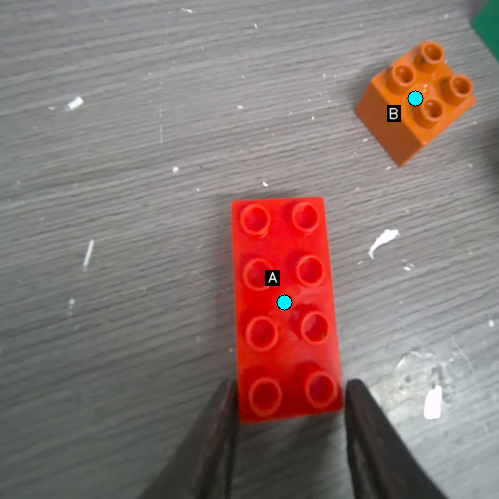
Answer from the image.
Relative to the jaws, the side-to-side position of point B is 4.9 cm to the right.
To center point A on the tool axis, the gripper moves 0.1 cm to the left and 3.3 cm up.
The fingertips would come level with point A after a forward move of 0.6 cm.
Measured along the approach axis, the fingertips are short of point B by 5.6 cm.
